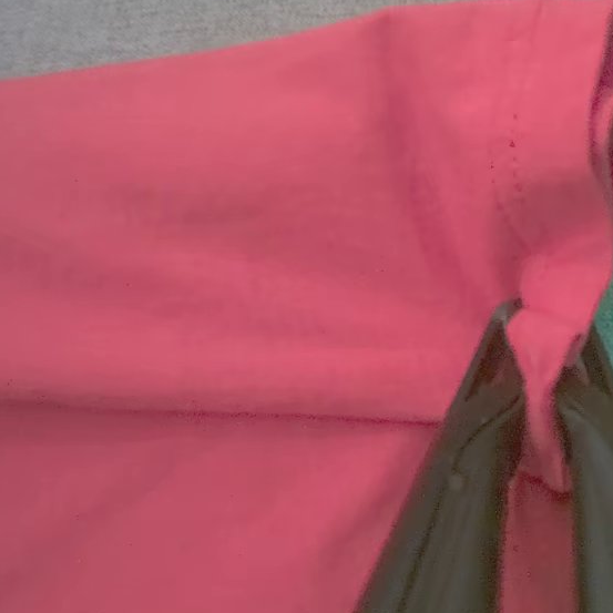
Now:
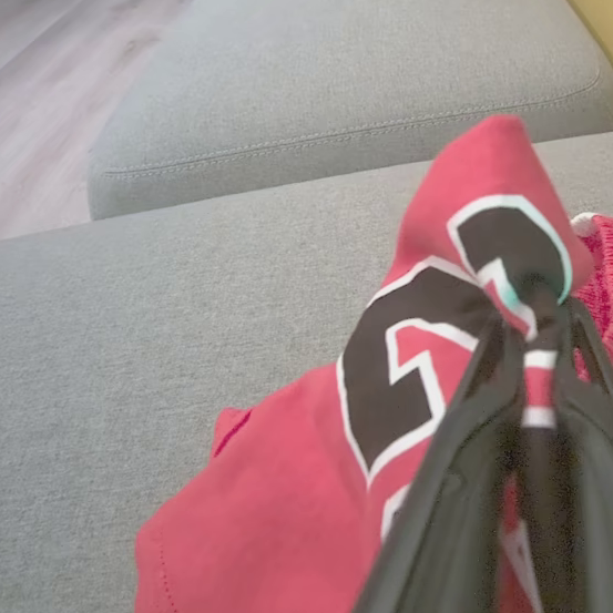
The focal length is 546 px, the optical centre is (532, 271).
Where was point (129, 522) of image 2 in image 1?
[178, 12]
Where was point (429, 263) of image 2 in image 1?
moved
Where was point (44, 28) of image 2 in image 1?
out of view
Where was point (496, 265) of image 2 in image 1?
moved
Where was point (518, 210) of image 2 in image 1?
moved
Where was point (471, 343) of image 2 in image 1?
moved
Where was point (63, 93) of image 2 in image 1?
out of view
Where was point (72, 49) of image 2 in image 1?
out of view
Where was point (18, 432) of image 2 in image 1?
out of view
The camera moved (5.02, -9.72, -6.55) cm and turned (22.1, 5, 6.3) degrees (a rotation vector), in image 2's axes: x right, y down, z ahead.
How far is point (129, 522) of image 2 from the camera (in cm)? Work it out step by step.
In image 1: (178, 12)
Lens distortion: too large to triangulate
Estimated depth ≈ 20.4 cm
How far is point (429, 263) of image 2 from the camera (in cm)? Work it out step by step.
In image 1: it moved, so can't triangulate
Estimated depth ≈ 11.6 cm
